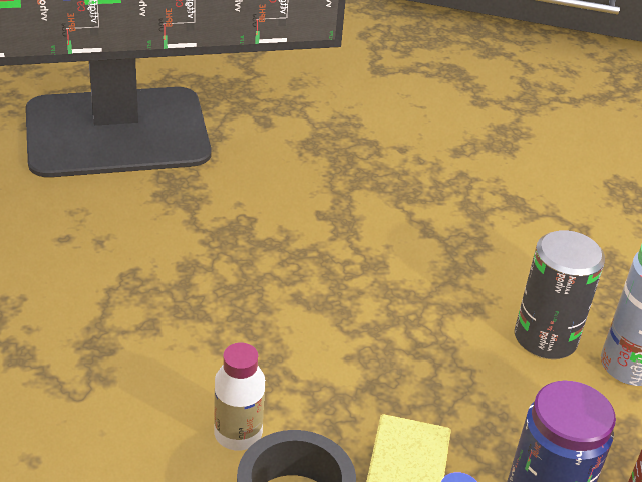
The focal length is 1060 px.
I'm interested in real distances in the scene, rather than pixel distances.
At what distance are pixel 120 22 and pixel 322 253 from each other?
0.359 m

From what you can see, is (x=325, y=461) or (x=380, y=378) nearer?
(x=325, y=461)

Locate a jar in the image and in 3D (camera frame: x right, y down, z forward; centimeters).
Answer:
[564, 435], at (19.3, 15.4, 84.4)

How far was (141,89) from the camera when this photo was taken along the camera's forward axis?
1.394m

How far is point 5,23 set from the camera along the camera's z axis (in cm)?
119.9

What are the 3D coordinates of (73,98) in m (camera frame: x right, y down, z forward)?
(-0.319, -0.183, 1.366)

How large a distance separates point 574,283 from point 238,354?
33.0 centimetres

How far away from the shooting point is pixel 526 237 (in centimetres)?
122.9

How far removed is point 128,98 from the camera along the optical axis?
1.310m

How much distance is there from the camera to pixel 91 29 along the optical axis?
4.030ft

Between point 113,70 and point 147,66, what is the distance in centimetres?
18.1

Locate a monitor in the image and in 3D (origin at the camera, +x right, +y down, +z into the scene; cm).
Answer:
[111,53], at (-24.8, -22.2, 125.5)

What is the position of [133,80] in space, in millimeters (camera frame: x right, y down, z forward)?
(-229, -196, 1296)

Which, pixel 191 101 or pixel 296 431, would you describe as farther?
pixel 191 101

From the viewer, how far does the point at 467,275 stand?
46.05 inches

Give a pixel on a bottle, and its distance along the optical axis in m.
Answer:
(239,398), 0.917 m

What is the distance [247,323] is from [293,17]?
405mm

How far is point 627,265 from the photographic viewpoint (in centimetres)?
120.3

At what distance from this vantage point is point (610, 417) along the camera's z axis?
862 millimetres
